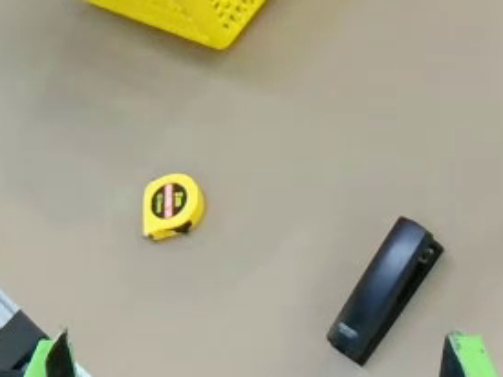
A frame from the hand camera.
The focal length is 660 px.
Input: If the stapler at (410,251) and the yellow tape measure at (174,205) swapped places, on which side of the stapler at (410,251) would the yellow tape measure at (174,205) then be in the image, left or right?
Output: Right
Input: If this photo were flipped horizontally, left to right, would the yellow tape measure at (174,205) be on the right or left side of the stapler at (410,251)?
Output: Right
